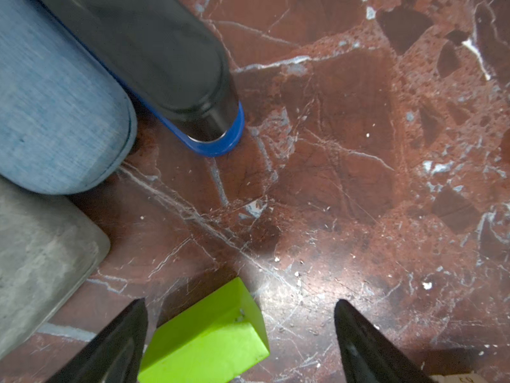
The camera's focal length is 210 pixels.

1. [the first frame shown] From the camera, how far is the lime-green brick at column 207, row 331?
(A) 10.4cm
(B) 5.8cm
A
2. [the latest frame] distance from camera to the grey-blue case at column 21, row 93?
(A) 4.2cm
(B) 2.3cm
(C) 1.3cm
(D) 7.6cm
D
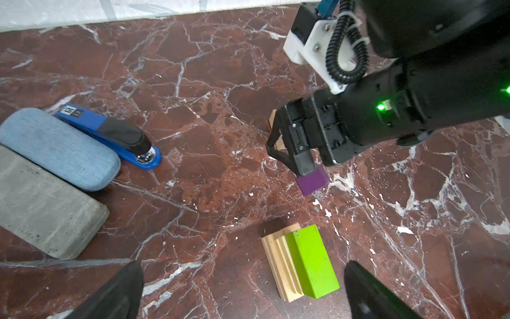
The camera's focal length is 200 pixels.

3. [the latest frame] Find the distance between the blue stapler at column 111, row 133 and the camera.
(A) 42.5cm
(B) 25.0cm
B
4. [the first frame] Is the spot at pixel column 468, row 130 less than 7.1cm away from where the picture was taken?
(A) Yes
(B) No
B
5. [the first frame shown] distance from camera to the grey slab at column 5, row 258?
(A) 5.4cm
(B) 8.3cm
B
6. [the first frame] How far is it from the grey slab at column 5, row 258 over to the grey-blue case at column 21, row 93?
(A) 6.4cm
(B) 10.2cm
A
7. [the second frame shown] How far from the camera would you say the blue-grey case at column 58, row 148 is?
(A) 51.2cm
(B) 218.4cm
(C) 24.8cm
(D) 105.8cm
C
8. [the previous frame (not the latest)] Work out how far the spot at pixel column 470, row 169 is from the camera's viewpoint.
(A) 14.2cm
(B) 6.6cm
A
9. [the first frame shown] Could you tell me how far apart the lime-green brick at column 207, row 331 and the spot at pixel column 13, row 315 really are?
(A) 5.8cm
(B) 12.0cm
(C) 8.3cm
C
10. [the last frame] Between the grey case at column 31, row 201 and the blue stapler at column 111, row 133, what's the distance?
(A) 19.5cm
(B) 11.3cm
B
